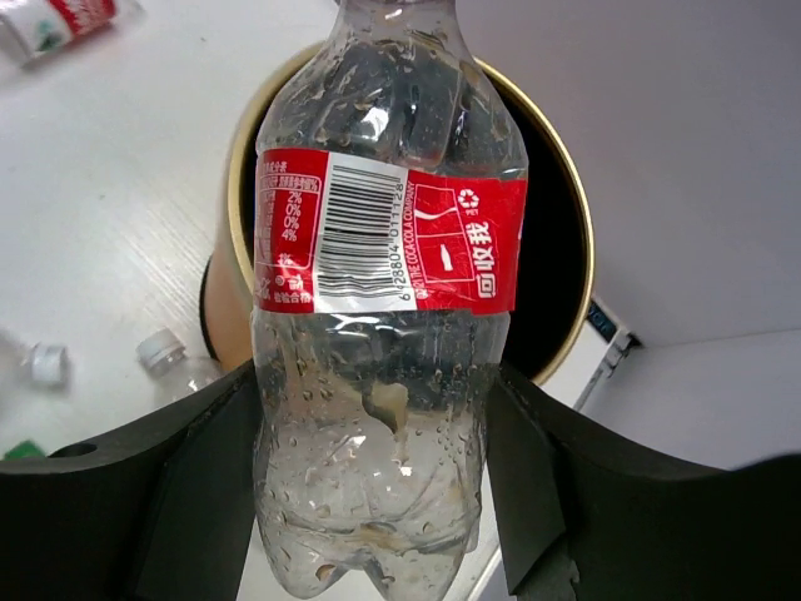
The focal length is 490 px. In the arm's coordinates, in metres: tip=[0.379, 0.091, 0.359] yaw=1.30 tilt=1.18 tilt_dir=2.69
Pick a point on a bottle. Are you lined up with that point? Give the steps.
Bottle: at (393, 169)
Spot straight below the gripper: (380, 362)
Gap right in the image ≈ -0.015 m (as if seen from straight overhead; perspective puts the point's pixel right of the landing spot)
Gap up in the image ≈ 0.037 m
Image right, in the arm's axes = (cos(yaw), sin(yaw)) = (cos(1.30), sin(1.30)) = (0.267, 0.964)
Image up, in the arm's axes = (-sin(yaw), cos(yaw)) = (-0.964, 0.267)
Move = gap right × image right + gap up × image up = -0.015 × (0.267, 0.964) + 0.037 × (-0.964, 0.267) = (-0.040, -0.005) m
Target = tip + move = (0.379, 0.091) + (-0.040, -0.005) = (0.339, 0.086) m
Distance to move = √((-0.040)² + (-0.005)²) = 0.040 m
Lined up (within 0.02 m)? 0.040 ≥ 0.02, so no
